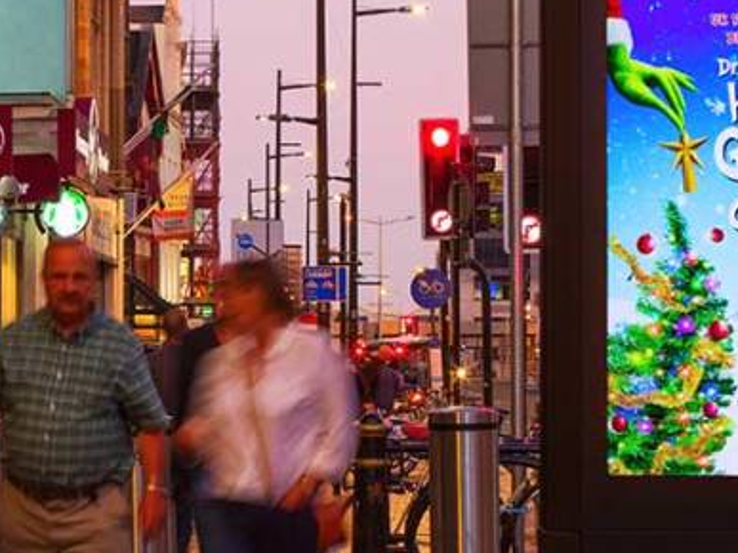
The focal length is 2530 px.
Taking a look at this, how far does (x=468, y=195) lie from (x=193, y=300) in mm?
47444

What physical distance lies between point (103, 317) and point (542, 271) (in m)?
1.61

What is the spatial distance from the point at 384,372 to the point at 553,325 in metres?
21.9

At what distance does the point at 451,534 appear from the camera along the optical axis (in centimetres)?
1321

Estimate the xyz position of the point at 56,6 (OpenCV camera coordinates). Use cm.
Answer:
(-452, -391, 3644)

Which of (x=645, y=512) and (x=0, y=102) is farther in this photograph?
(x=0, y=102)

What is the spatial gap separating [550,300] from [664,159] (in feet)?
2.12

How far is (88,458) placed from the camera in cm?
886

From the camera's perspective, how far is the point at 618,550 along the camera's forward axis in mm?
9045

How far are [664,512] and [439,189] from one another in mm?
17728

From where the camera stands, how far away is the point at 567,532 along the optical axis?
355 inches

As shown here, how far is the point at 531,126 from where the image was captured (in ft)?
61.5

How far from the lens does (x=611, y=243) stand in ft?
29.6

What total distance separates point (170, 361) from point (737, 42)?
244 inches

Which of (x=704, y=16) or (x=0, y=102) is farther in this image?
(x=0, y=102)

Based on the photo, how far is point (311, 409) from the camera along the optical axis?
30.7 feet

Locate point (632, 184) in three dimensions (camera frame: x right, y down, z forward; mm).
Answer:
(925, -326, 9026)

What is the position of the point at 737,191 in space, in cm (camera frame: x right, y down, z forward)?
(131, -30, 913)

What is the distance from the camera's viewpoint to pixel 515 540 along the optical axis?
1620 centimetres

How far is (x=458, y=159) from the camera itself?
25.0 m
